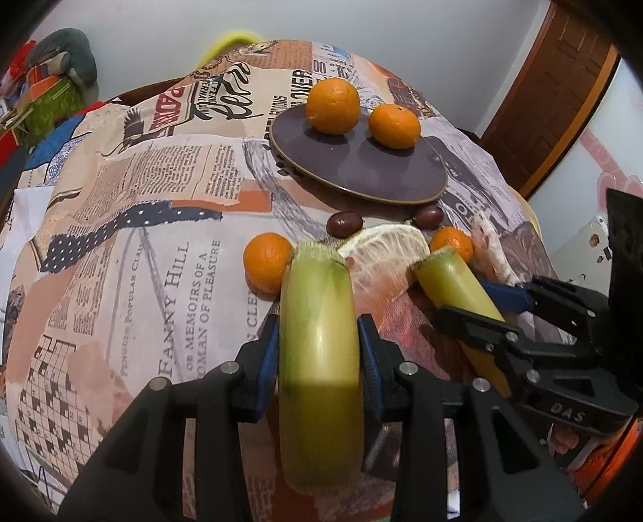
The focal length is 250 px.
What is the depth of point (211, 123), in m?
0.23
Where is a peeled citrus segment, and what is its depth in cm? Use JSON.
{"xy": [380, 254], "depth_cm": 15.6}
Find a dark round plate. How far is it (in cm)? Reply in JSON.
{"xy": [353, 164], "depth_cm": 23.0}
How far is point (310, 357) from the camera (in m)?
0.09
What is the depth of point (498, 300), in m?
0.14
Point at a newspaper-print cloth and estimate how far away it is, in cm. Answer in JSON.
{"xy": [130, 288], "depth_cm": 11.5}
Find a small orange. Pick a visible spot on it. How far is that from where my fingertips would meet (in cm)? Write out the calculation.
Where the fingertips would meet: pixel (321, 323), depth ≈ 13.1 cm
Small orange: pixel (266, 254), depth ≈ 12.9 cm
Ahead = object depth - fingertip depth = 12.9 - 13.1 = -0.2 cm
Right of the fingertips ≈ -2.9 cm
Down from the fingertips ≈ -3.7 cm
Total distance = √(ahead² + right² + down²) = √((-0.2)² + (-2.9)² + (-3.7)²) = 4.7 cm
